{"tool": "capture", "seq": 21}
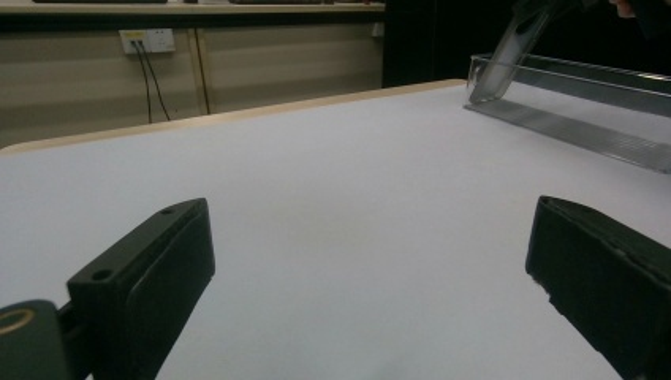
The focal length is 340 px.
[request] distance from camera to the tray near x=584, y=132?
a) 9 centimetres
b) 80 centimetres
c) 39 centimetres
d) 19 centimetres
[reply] c) 39 centimetres
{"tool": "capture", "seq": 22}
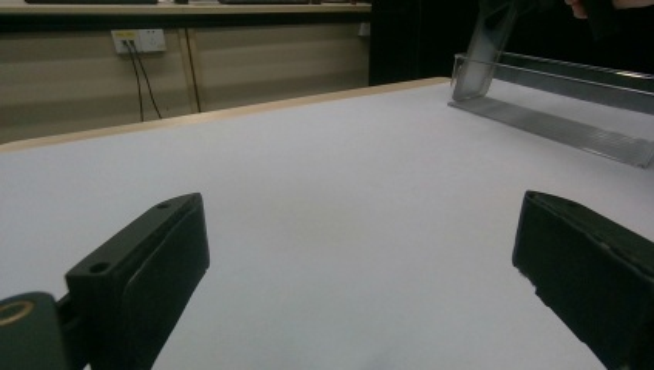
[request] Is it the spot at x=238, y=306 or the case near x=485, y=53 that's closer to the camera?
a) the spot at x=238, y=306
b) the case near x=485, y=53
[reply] a) the spot at x=238, y=306
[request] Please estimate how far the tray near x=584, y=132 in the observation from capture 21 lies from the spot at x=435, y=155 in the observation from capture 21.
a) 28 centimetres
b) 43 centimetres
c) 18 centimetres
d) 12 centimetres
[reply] c) 18 centimetres
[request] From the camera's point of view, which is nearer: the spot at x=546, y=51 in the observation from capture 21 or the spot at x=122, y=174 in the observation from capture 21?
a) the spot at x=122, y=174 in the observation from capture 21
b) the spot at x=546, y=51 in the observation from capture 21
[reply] a) the spot at x=122, y=174 in the observation from capture 21
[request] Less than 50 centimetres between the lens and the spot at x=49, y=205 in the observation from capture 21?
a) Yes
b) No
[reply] a) Yes
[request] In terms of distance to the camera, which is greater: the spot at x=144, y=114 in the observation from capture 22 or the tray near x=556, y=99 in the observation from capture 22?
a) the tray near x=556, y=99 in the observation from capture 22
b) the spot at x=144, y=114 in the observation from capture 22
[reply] b) the spot at x=144, y=114 in the observation from capture 22
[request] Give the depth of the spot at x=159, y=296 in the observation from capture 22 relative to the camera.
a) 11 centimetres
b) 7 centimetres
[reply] b) 7 centimetres
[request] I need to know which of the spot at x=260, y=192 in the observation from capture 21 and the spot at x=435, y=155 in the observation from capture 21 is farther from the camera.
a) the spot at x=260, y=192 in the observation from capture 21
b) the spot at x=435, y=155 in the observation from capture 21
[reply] b) the spot at x=435, y=155 in the observation from capture 21
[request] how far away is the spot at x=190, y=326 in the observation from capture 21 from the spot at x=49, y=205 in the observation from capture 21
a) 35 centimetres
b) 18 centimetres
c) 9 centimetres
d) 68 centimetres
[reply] b) 18 centimetres
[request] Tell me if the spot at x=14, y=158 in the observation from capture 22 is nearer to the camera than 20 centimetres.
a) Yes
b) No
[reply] b) No
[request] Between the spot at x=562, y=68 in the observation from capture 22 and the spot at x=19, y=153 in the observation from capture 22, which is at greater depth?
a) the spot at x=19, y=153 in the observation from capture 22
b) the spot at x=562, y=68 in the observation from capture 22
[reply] b) the spot at x=562, y=68 in the observation from capture 22
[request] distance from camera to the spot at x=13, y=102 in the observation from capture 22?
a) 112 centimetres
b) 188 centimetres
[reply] a) 112 centimetres
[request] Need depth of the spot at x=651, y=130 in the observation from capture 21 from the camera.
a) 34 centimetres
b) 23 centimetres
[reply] a) 34 centimetres
